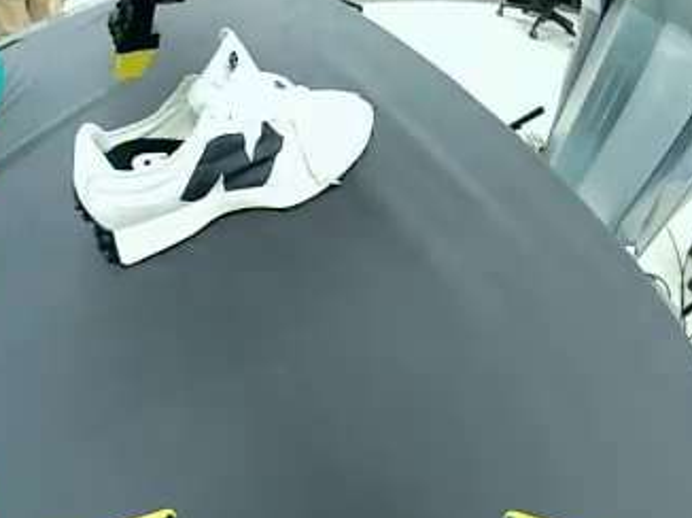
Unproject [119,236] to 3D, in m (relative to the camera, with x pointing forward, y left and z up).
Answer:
(0.349, 0.191, 0.026)

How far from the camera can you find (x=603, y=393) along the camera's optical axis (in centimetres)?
32.1

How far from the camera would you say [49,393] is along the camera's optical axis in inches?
11.28

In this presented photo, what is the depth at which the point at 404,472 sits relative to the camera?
27.6 cm

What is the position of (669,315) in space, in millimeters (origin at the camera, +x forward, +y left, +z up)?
(379, -339, -40)

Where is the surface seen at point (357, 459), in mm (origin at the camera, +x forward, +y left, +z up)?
(279, -8, -134)

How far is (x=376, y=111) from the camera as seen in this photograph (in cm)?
52.3

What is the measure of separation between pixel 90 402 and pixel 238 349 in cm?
12.5

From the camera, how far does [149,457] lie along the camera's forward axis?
0.266 m

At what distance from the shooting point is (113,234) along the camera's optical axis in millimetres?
346

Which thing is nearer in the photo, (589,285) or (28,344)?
(28,344)

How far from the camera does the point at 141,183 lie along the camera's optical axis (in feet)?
1.069

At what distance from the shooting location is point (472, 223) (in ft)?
1.377

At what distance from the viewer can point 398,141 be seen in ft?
1.604

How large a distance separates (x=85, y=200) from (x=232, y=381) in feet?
0.623

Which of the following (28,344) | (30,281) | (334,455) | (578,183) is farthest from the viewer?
(578,183)

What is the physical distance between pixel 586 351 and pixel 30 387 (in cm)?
47.1

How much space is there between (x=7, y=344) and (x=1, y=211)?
0.192 meters

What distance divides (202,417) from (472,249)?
0.271 metres

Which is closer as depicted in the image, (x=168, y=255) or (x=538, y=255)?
(x=168, y=255)

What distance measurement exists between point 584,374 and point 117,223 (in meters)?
0.410

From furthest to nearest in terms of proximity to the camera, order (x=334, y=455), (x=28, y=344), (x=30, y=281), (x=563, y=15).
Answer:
(x=563, y=15)
(x=30, y=281)
(x=28, y=344)
(x=334, y=455)

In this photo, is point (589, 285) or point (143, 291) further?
point (589, 285)
